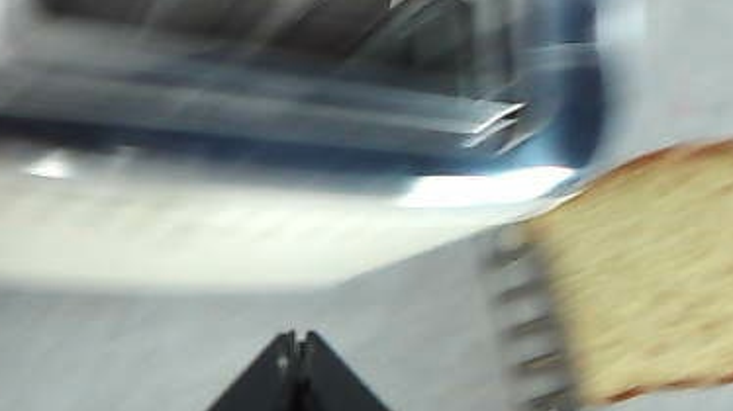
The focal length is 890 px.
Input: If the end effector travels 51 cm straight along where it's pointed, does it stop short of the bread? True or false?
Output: false
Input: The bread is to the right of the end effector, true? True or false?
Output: true
